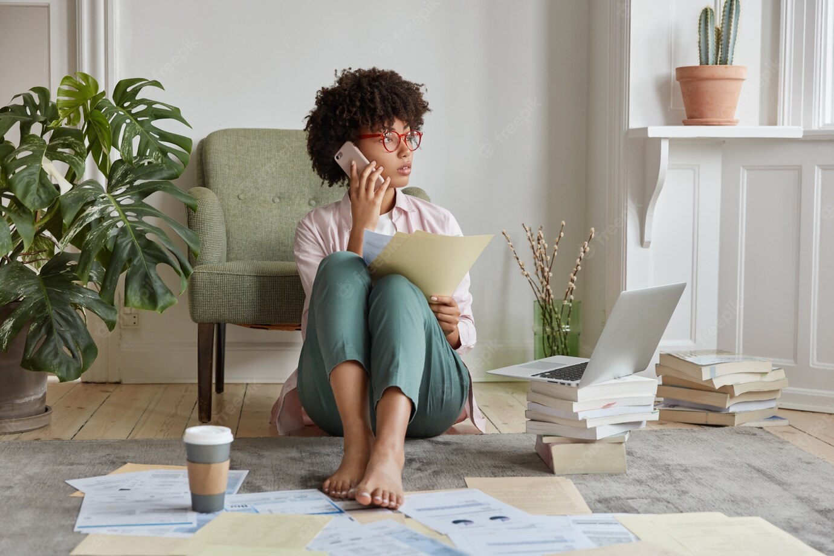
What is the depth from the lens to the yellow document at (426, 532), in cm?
359.7
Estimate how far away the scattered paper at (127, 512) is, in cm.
367.3
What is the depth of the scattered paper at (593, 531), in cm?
364.2
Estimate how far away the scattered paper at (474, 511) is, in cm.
369.3
